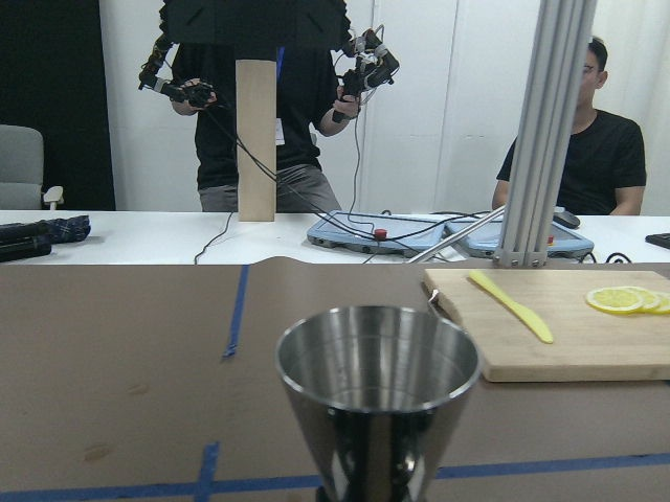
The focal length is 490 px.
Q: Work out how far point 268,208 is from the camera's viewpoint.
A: roughly 50.1in
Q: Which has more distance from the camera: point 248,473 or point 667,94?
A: point 667,94
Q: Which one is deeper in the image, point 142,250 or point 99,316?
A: point 142,250
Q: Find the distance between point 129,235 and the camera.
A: roughly 44.2in
